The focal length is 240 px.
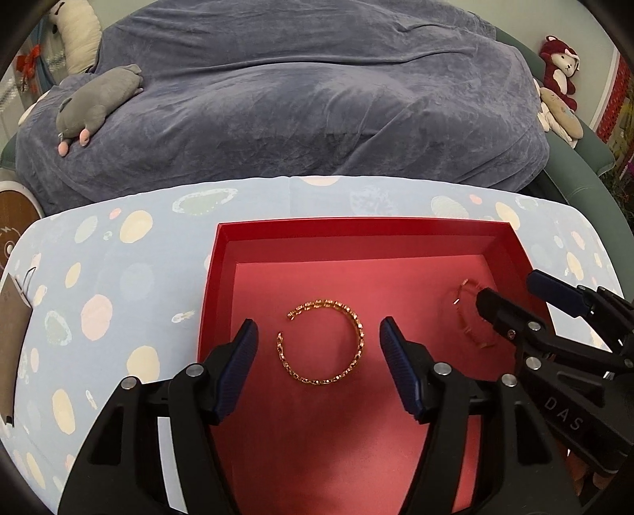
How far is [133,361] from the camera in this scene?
138 millimetres

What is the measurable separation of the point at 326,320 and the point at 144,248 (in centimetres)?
18.6

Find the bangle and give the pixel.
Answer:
(462, 317)

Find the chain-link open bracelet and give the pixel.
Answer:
(359, 336)

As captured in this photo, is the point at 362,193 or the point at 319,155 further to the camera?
the point at 319,155

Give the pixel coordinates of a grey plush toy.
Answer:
(100, 103)

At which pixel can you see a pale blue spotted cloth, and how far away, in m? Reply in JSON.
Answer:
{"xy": [119, 285], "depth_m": 0.171}

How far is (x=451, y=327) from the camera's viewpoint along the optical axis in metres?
0.166

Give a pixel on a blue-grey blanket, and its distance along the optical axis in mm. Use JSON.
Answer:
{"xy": [317, 99], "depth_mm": 535}

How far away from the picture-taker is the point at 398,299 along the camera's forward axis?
17.8 centimetres

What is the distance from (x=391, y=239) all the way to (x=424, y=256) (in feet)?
0.143

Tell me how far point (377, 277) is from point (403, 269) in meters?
0.025

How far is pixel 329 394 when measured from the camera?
0.139 meters

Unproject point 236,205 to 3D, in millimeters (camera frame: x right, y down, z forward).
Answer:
(-80, -52, 228)

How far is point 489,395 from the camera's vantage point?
57mm

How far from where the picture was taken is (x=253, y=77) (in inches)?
22.77

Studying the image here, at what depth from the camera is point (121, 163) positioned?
1.682 ft

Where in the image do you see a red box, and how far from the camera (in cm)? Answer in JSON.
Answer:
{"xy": [222, 253], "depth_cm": 15.4}

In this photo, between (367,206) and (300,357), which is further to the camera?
(367,206)

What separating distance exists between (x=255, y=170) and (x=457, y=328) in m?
0.624

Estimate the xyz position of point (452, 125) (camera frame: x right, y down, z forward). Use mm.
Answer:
(412, -402, 582)

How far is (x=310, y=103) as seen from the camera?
53.5 centimetres
